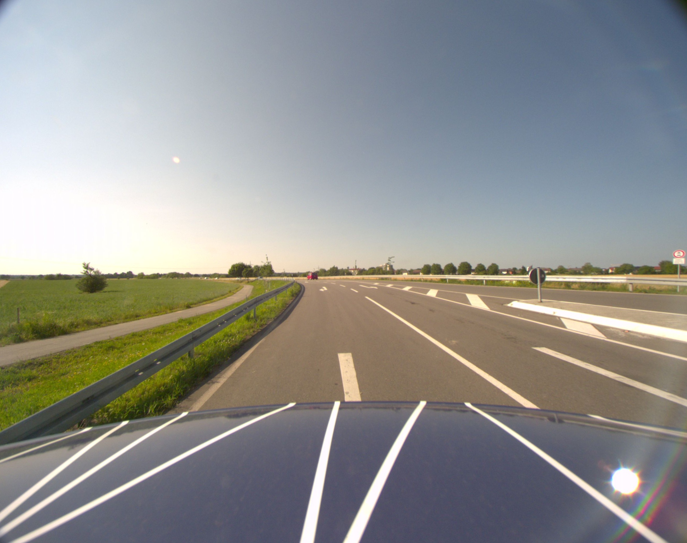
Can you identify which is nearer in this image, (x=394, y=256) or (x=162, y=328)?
(x=162, y=328)

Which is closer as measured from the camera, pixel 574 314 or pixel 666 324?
pixel 666 324

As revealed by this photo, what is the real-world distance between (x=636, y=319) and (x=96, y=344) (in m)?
16.8

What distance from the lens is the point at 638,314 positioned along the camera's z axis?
7985 millimetres

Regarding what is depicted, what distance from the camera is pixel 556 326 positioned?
6915 mm

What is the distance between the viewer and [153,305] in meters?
23.1

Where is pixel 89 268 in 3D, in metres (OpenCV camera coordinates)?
(-54.60, -0.64, 53.35)

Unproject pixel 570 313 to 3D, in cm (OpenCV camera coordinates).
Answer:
(682, 125, 777)

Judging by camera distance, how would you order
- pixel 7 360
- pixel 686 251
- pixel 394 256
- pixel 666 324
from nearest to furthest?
pixel 666 324 → pixel 7 360 → pixel 686 251 → pixel 394 256

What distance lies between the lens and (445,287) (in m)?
19.9

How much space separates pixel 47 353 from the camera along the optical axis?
7.80 metres

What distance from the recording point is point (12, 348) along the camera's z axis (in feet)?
28.9

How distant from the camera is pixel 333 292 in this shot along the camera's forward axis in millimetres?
18323

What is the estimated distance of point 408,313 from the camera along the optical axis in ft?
31.3

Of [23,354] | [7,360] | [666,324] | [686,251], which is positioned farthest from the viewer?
[686,251]

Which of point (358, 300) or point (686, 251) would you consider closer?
point (358, 300)

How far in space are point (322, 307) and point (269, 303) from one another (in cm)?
278

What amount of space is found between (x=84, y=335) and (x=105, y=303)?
64.7 ft

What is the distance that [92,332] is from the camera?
39.3ft

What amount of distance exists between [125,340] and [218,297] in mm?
29011

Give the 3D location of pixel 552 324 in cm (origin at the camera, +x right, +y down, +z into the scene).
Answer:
(574, 147, 709)

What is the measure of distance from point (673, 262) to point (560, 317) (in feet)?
73.7

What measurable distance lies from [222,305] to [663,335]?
91.2ft
